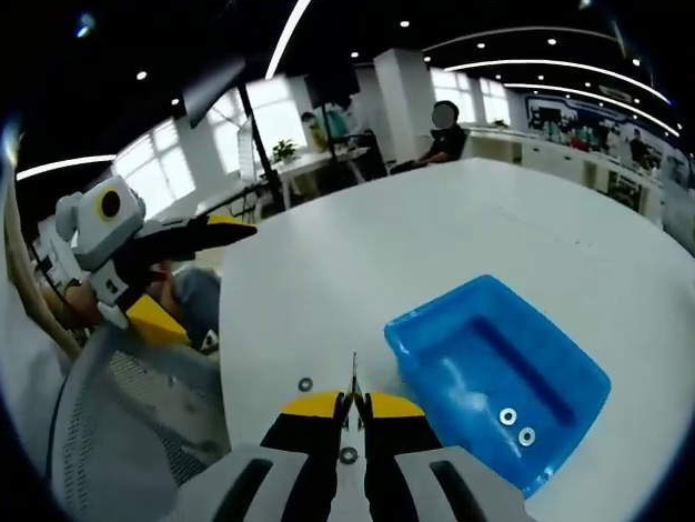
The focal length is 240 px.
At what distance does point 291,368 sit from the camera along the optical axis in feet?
0.738

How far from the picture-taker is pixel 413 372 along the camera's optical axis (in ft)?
0.476

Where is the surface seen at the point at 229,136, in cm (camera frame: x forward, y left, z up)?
(321.6, 200.0, 215.6)

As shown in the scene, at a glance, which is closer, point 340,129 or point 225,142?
point 340,129

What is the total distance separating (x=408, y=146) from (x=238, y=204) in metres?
3.029

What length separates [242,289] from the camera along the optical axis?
15.09 inches

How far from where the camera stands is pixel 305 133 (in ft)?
12.399

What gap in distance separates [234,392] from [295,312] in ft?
0.435

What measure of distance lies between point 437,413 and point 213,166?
14.167ft

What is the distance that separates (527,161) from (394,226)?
8.143ft

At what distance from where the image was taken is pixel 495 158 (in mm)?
2735

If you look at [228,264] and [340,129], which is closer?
[228,264]

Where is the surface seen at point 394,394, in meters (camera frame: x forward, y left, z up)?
(0.176, -0.041, -0.115)

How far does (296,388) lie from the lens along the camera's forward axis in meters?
0.202

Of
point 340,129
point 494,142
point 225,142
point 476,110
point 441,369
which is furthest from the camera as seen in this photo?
point 476,110

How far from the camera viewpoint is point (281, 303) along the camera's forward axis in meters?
0.325

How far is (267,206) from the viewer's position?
2225 mm

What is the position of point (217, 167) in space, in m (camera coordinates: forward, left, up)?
(3.341, 2.220, 1.638)

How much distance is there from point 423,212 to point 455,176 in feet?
1.167

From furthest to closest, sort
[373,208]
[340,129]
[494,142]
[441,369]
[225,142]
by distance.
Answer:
[225,142] → [494,142] → [340,129] → [373,208] → [441,369]

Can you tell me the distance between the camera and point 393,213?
0.509 metres

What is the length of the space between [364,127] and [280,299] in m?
2.366

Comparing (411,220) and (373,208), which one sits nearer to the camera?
(411,220)
